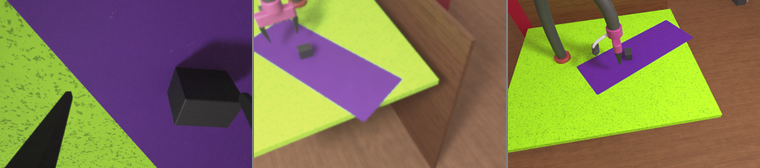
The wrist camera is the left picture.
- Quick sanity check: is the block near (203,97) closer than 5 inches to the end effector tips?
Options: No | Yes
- Yes
